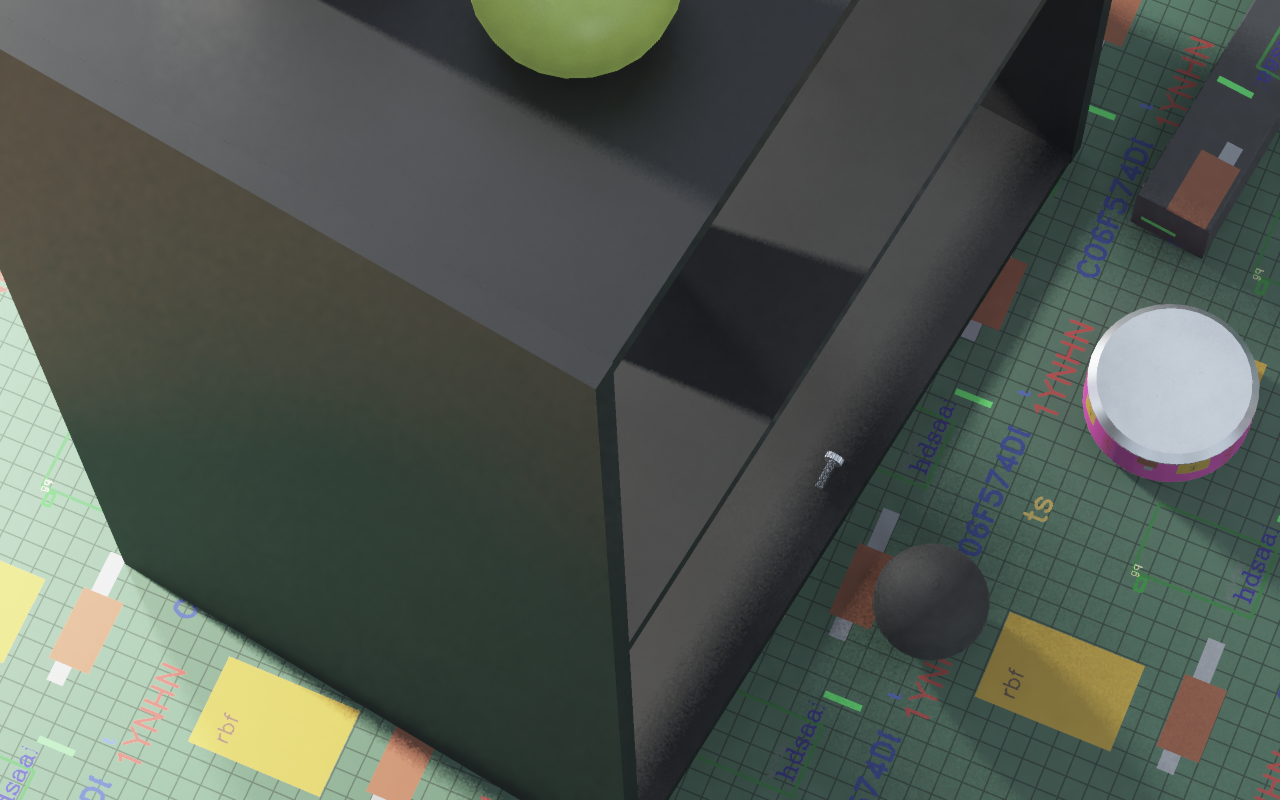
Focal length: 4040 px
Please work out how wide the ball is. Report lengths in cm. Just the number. 6
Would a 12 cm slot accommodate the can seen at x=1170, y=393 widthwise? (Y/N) Y.
